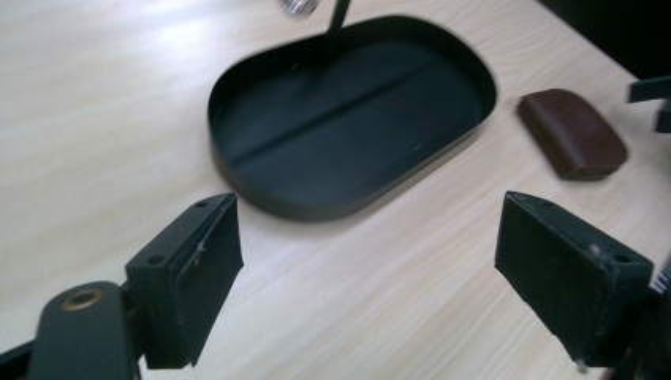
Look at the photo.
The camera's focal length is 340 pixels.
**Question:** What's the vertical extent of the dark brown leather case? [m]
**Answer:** Its top is 0.028 m up.

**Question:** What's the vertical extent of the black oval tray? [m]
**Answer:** I'd say 0.029 m.

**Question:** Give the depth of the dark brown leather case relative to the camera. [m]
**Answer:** Looks like 0.337 m.

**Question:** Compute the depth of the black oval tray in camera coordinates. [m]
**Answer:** I'd estimate 0.300 m.

